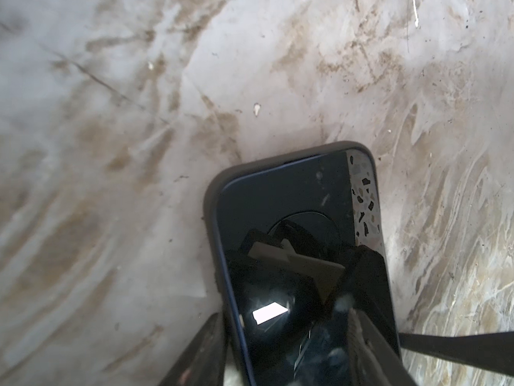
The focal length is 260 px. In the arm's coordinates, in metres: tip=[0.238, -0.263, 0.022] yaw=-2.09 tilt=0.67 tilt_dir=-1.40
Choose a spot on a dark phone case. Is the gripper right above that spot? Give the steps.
Dark phone case: at (258, 166)
Spot straight below the gripper: (279, 324)
Error right in the image ~ -0.007 m
Error up in the image ~ 0.056 m
Image right, in the arm's axes = (cos(yaw), sin(yaw)) = (cos(-2.09), sin(-2.09)) = (-0.496, -0.868)
Image up, in the arm's axes = (-sin(yaw), cos(yaw)) = (0.868, -0.496)
Move = error right * image right + error up * image up = -0.007 * (-0.496, -0.868) + 0.056 * (0.868, -0.496) = (0.052, -0.022) m
Target = tip + move = (0.238, -0.263) + (0.052, -0.022) = (0.290, -0.285) m
Distance to move = sqrt(0.052**2 + (-0.022)**2) = 0.056 m
Lined up (within 0.02 m)? 0.056 >= 0.02, so no
